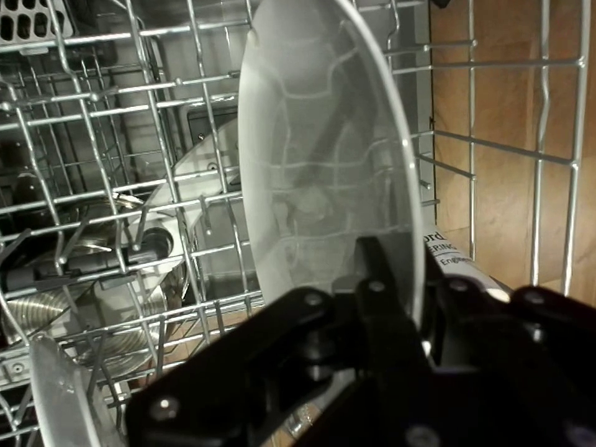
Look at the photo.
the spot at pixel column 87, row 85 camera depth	27.3 inches
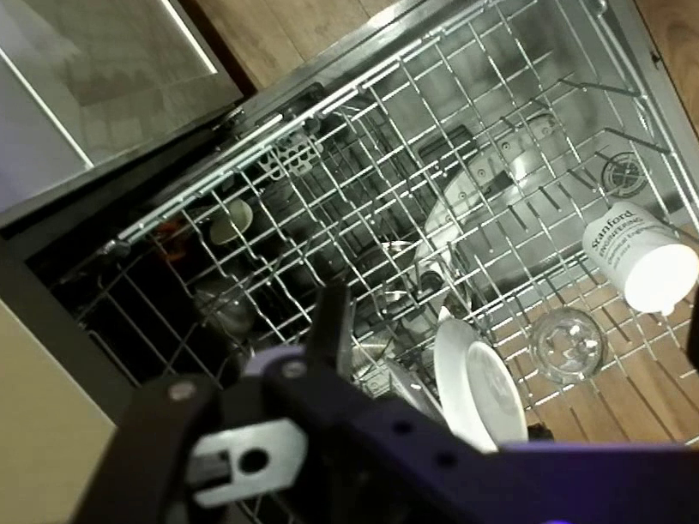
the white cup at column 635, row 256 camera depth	23.5 inches
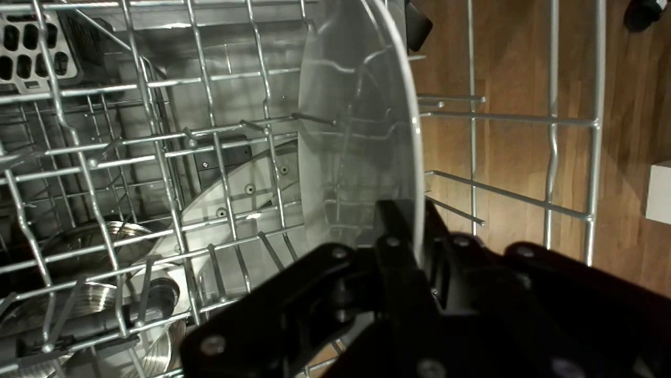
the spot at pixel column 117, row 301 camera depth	10.6 inches
